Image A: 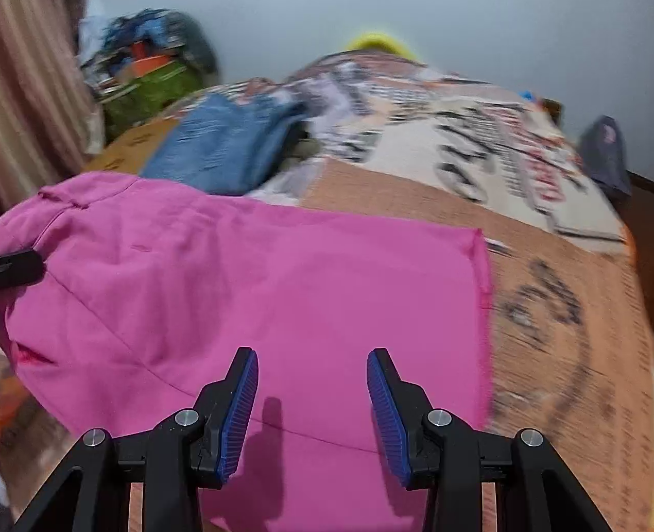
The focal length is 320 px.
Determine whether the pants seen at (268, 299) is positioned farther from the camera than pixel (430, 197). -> no
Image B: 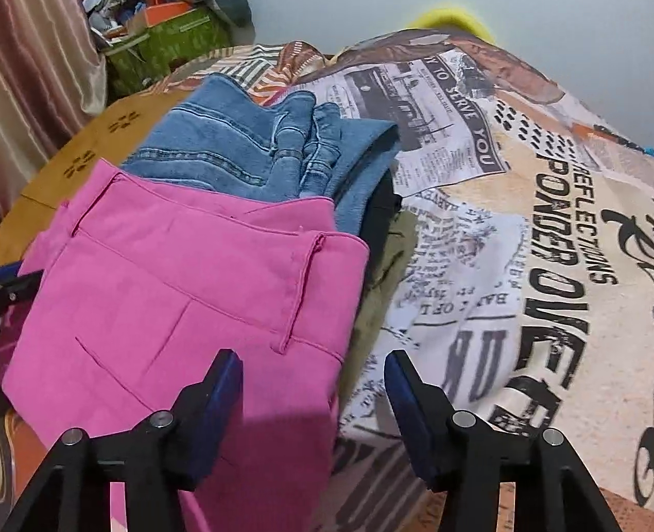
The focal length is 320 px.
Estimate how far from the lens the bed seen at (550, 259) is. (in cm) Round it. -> 19
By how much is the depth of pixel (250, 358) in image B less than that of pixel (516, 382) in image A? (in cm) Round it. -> 7
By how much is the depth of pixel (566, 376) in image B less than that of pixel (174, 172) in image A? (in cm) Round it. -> 27
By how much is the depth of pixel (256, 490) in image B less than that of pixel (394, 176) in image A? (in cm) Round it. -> 25
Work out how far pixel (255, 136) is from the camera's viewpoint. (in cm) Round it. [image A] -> 41
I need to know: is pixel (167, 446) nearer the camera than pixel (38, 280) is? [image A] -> yes
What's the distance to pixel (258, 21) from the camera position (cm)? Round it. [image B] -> 112
